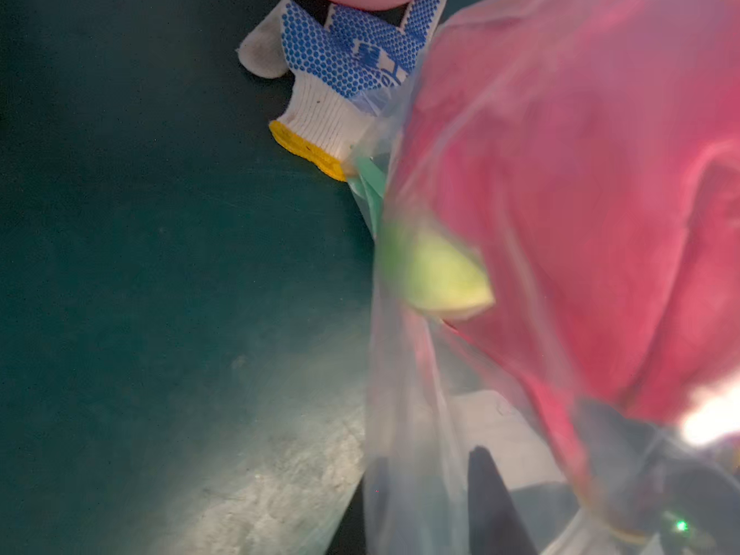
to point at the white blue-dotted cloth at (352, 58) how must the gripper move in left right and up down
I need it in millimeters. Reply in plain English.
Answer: Correction is 52 millimetres left and 78 millimetres up.
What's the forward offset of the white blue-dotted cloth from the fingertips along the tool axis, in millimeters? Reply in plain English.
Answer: 224 millimetres in the pointing direction.
